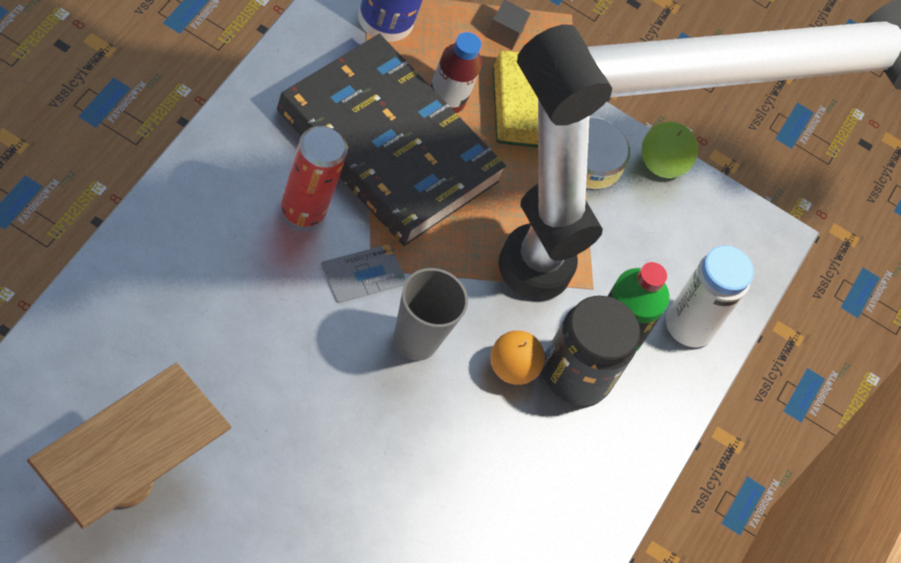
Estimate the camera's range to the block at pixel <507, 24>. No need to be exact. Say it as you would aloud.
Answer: Two hundred forty-nine centimetres.
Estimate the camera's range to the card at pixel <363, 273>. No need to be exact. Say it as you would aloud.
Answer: Two hundred thirty-one centimetres.
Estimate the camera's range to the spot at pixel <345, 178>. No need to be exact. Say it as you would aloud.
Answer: Two hundred thirty-five centimetres.
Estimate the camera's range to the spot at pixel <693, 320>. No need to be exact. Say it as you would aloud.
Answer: Two hundred thirty-one centimetres.
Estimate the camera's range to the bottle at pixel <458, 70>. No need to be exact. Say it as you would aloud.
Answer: Two hundred thirty-eight centimetres.
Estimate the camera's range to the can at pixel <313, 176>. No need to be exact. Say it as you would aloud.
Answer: Two hundred twenty-three centimetres.
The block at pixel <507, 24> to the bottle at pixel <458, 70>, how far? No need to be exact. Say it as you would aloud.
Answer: Fourteen centimetres.
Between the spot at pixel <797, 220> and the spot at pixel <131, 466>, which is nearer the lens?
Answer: The spot at pixel <131, 466>.
